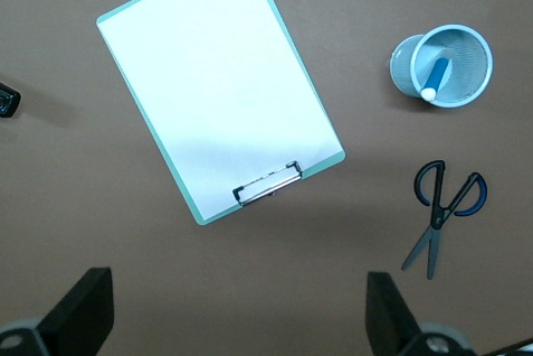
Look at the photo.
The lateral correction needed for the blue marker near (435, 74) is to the right.
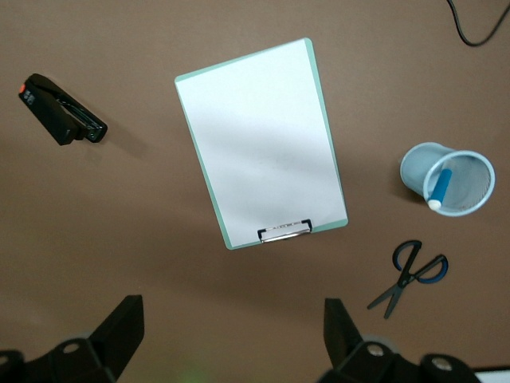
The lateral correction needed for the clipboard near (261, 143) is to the right.
